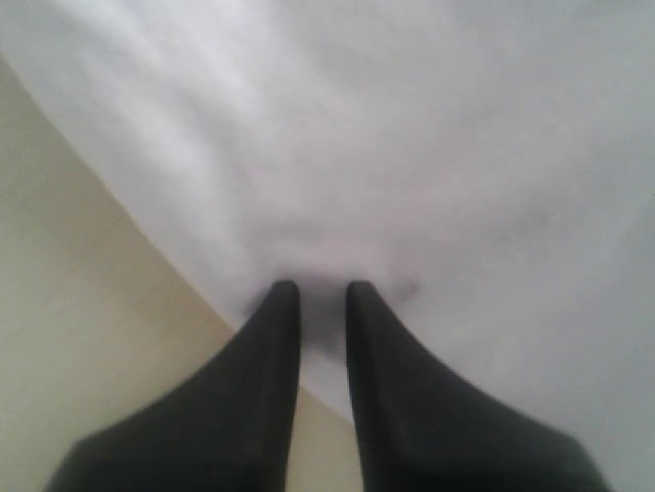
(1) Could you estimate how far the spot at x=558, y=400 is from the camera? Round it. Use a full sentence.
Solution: The spot at x=558, y=400 has a depth from the camera of 16 centimeters.
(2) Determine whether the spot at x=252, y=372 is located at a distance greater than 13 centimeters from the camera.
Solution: No.
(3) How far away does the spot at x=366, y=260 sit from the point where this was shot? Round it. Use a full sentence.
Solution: The z-distance from the camera to the spot at x=366, y=260 is 13 centimeters.
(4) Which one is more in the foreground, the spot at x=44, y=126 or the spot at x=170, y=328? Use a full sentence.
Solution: The spot at x=44, y=126 and the spot at x=170, y=328 differ in depth, and the closer of them is the spot at x=44, y=126.
